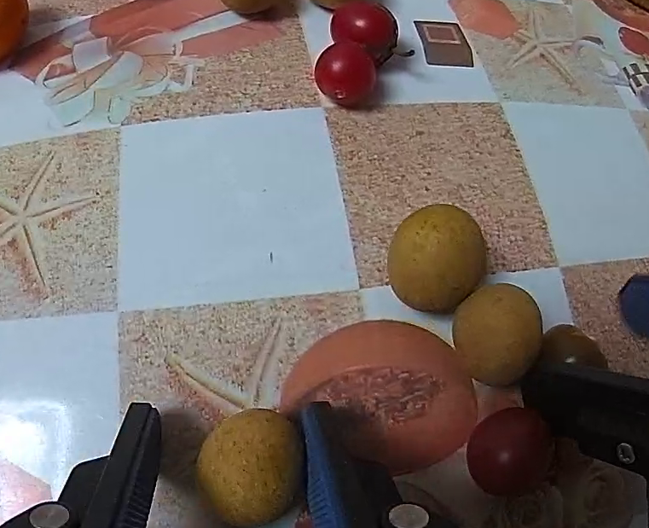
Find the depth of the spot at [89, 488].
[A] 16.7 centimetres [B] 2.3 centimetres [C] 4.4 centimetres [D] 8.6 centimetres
[D] 8.6 centimetres
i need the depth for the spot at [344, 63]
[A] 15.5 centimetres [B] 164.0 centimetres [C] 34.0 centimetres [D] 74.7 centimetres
[A] 15.5 centimetres
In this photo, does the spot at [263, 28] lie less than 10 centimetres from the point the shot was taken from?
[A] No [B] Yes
[A] No
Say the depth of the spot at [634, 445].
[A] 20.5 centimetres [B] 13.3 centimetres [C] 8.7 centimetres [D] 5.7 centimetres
[C] 8.7 centimetres
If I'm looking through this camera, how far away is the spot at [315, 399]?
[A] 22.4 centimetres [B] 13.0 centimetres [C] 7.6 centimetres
[B] 13.0 centimetres
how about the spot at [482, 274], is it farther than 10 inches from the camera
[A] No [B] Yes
[A] No
